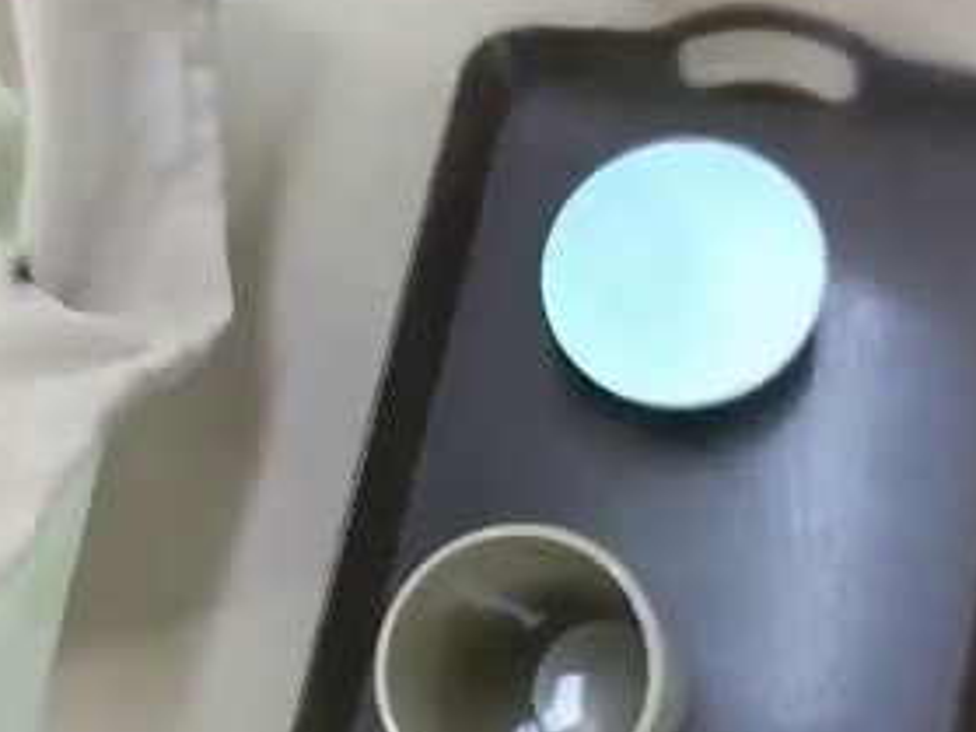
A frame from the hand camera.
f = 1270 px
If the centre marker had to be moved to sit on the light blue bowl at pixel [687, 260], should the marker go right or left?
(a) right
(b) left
(a)

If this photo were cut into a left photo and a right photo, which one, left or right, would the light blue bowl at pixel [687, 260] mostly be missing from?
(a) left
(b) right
(a)

